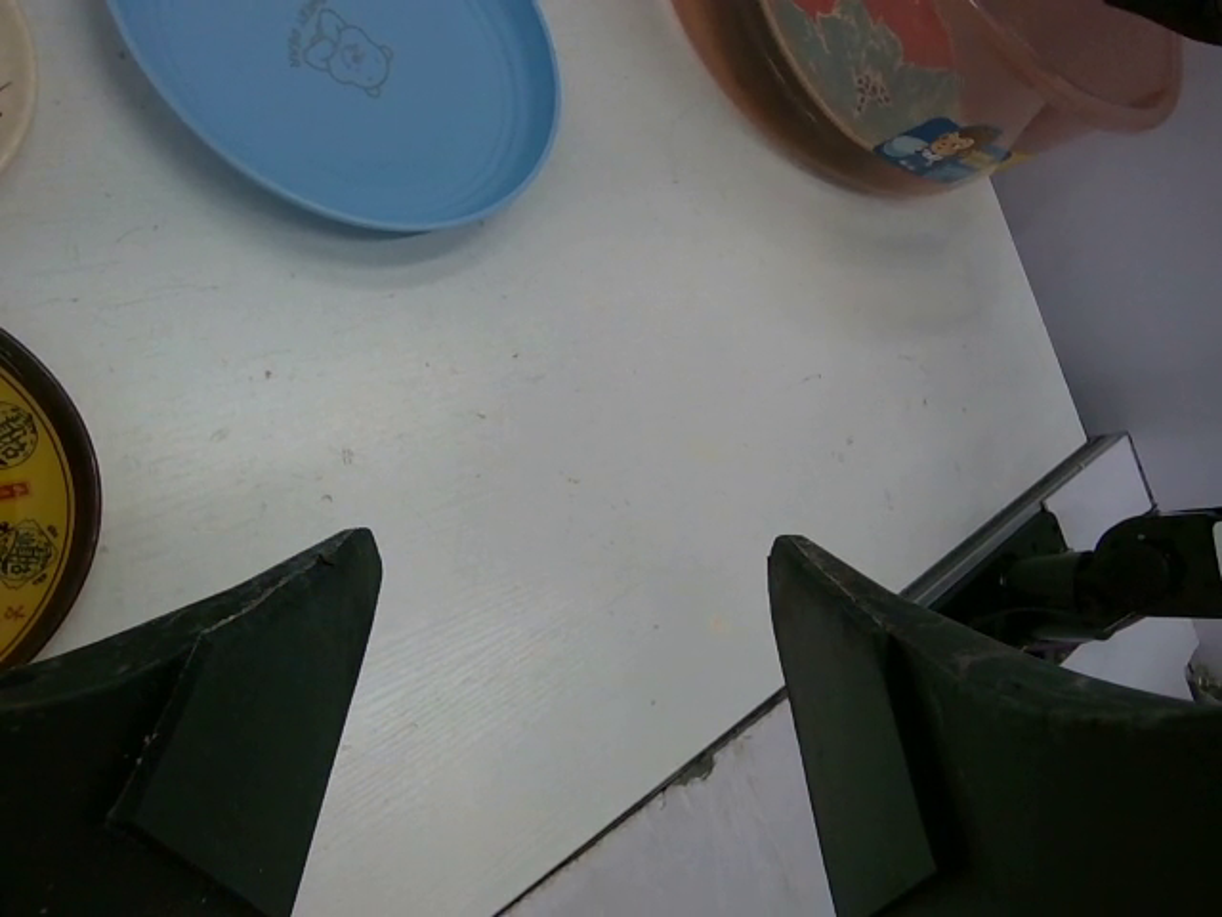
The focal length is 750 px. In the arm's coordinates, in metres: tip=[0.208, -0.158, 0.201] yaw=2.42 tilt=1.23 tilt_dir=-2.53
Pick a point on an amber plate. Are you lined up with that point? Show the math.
Amber plate: pixel (29, 495)
Spot straight below the gripper: (323, 611)
Offset right in the image ≈ -0.101 m
Offset up in the image ≈ 0.032 m
Image right, in the arm's axes = (cos(yaw), sin(yaw)) = (cos(2.42), sin(2.42)) = (-0.751, 0.661)
Image up, in the arm's axes = (-sin(yaw), cos(yaw)) = (-0.661, -0.751)
Move = offset right × image right + offset up × image up = -0.101 × (-0.751, 0.661) + 0.032 × (-0.661, -0.751) = (0.055, -0.091) m
Goal = tip + move = (0.208, -0.158) + (0.055, -0.091) = (0.263, -0.249) m
Distance to move = √(0.055² + (-0.091)²) = 0.106 m
Lined up (within 0.02 m)? 0.106 ≥ 0.02, so no
